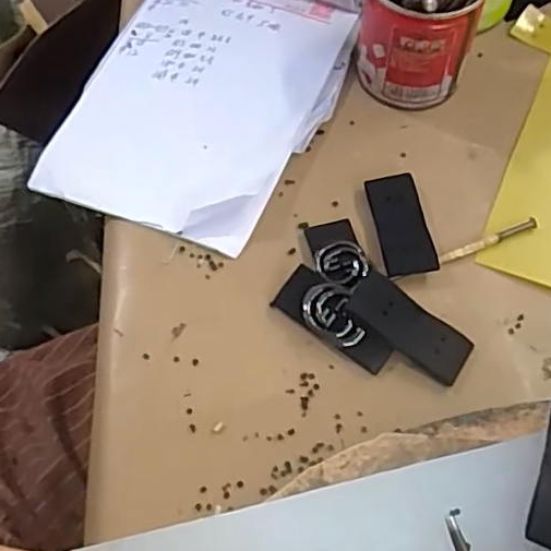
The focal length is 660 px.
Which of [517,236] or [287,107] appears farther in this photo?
[287,107]

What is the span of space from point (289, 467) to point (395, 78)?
0.731ft

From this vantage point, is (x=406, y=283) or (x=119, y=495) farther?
(x=406, y=283)

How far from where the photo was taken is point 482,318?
0.325 metres

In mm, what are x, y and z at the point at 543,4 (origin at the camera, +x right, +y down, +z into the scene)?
(184, -185, 440)

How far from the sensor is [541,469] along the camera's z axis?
0.252 metres

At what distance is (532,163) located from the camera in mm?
371

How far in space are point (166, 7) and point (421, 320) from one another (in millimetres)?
264

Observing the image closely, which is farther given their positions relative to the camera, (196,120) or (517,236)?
(196,120)

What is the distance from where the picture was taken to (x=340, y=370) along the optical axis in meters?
0.313

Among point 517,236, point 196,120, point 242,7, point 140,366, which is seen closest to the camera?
point 140,366

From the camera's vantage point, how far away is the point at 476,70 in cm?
40.8

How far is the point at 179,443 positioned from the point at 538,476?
15.1 centimetres

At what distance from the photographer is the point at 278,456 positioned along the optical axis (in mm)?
294

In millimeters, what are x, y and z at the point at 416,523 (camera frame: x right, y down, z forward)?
(52, 92, 244)

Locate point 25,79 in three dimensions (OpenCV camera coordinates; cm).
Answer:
(-23.5, -18.5, 62.1)

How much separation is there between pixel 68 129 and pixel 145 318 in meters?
0.132

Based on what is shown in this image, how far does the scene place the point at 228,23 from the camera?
414 millimetres

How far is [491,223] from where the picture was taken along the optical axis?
0.349m

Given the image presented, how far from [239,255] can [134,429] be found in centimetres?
10.1

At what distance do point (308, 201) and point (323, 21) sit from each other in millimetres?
140

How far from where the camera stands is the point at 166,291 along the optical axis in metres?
0.331

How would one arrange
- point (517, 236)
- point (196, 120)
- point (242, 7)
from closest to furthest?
point (517, 236) < point (196, 120) < point (242, 7)
